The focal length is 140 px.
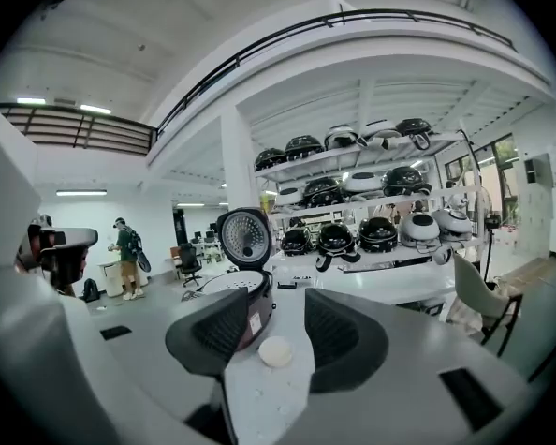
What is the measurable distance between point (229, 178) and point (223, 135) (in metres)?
0.505

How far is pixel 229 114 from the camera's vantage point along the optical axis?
123.8 centimetres

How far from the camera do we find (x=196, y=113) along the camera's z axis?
1436mm

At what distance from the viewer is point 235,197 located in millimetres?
1289

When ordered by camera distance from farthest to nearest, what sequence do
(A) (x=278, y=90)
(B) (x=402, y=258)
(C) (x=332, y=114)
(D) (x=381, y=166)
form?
(C) (x=332, y=114), (D) (x=381, y=166), (A) (x=278, y=90), (B) (x=402, y=258)

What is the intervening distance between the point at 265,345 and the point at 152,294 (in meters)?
3.462

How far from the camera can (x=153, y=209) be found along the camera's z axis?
3.340m

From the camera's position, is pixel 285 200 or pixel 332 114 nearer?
pixel 285 200

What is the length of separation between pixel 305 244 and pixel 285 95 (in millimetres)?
1566

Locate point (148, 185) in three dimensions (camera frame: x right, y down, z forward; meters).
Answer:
(-3.194, -0.919, 2.680)

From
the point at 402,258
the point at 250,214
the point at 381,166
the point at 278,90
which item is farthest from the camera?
the point at 381,166

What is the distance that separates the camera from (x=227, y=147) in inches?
50.19

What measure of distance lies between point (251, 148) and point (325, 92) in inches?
49.09

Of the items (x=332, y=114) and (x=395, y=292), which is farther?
(x=332, y=114)

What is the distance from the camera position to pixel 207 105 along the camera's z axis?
1.352 m

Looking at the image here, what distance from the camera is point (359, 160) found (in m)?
1.262

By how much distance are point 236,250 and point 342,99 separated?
232.6cm

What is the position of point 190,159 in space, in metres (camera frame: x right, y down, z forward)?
(-1.844, -1.326, 2.547)

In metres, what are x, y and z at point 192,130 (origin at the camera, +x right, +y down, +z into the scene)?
(-1.149, -1.238, 1.524)

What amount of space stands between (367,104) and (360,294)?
231.2 centimetres

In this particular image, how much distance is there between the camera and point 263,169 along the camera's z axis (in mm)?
1257

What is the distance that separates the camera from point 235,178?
1.268 m

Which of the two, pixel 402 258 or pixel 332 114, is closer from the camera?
pixel 402 258
